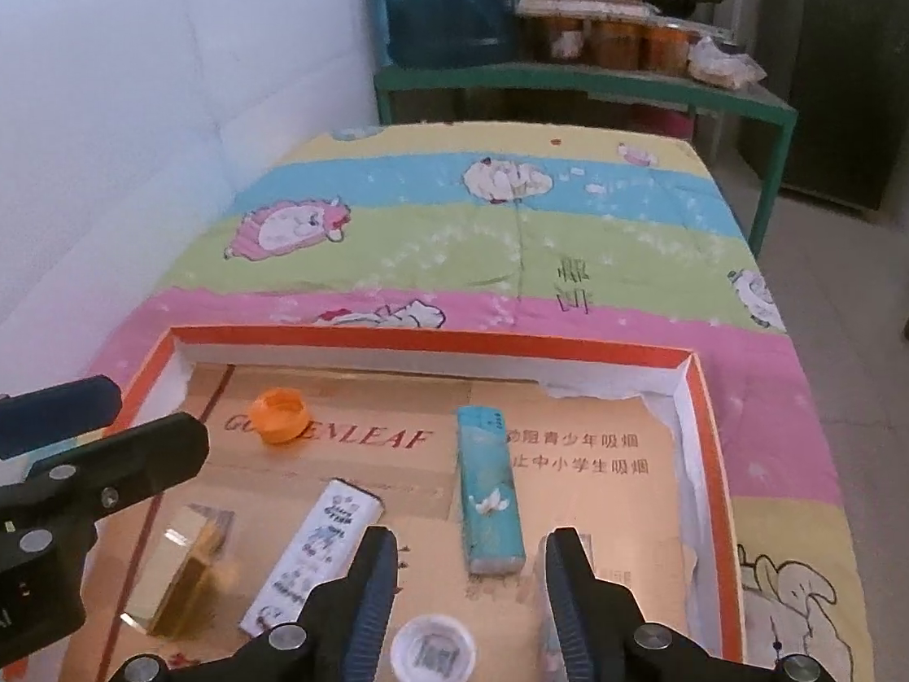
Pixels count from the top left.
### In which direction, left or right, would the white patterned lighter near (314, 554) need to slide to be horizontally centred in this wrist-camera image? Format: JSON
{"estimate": "right"}

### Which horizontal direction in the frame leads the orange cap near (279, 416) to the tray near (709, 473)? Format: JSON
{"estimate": "right"}

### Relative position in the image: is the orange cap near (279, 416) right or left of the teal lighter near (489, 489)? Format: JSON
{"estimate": "left"}

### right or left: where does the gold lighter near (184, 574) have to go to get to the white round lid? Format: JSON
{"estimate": "right"}

